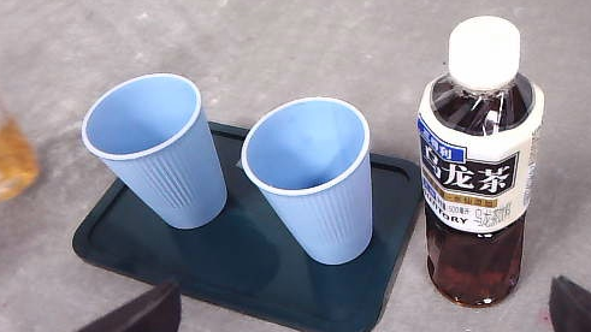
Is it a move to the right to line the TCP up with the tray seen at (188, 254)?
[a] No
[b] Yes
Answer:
a
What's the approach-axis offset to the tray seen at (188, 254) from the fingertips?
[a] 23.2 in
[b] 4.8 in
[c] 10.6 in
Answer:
c
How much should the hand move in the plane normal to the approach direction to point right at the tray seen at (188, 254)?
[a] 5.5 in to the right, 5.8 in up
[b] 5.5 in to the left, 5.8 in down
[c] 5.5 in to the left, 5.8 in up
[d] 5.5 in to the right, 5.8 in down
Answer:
b
